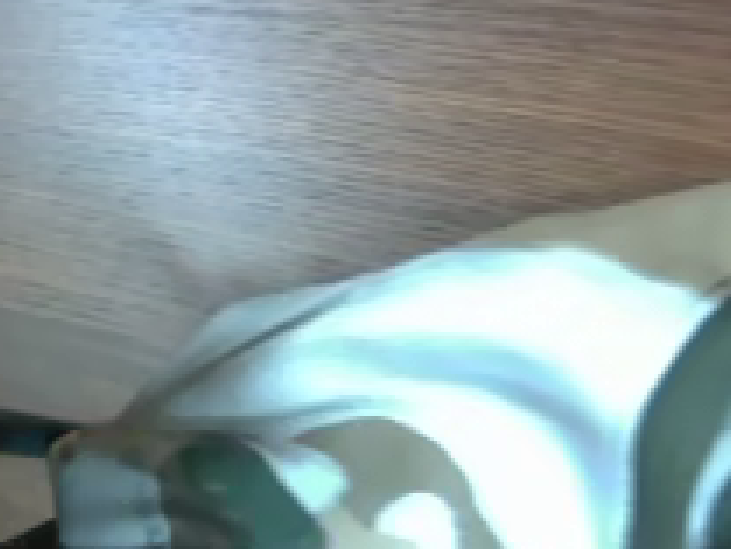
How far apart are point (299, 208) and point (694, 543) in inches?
5.35

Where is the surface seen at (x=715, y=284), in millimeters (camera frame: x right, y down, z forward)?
(77, 3, 275)

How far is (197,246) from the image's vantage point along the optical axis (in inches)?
13.39

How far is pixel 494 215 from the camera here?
30.8 cm

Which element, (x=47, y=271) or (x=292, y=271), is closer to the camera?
(x=292, y=271)

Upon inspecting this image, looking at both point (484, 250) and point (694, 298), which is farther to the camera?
point (484, 250)

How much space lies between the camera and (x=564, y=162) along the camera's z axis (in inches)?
11.90

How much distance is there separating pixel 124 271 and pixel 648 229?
6.04 inches

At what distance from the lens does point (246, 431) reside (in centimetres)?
29.0

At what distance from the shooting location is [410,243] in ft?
1.038

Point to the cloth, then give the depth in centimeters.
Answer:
(557, 473), 27.0 centimeters

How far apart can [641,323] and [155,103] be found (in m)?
0.159

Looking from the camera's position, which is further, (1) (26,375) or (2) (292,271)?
(1) (26,375)

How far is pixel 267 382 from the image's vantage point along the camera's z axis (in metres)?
0.292

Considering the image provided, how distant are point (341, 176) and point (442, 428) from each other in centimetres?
8.3

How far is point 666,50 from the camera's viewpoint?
29.4cm

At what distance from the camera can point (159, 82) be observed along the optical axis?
346mm

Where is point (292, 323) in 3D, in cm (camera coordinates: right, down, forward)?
(-2.0, 1.3, 30.6)
